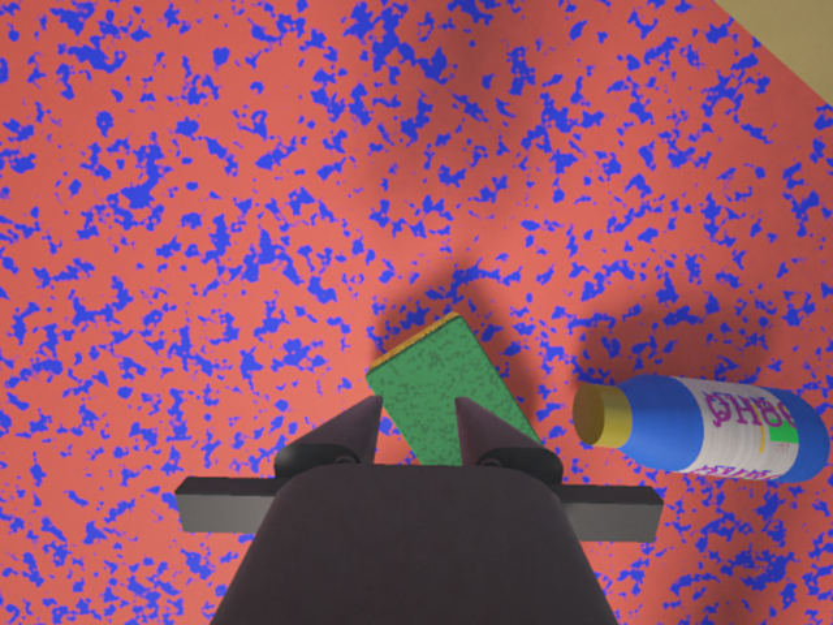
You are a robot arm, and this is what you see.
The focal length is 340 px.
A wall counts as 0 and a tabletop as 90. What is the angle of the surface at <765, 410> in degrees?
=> around 47 degrees
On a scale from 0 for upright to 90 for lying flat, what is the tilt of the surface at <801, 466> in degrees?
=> around 71 degrees
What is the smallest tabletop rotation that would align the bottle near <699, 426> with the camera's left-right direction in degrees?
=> around 7 degrees
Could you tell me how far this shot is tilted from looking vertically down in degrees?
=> around 5 degrees
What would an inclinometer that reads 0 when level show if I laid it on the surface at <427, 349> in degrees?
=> around 0 degrees
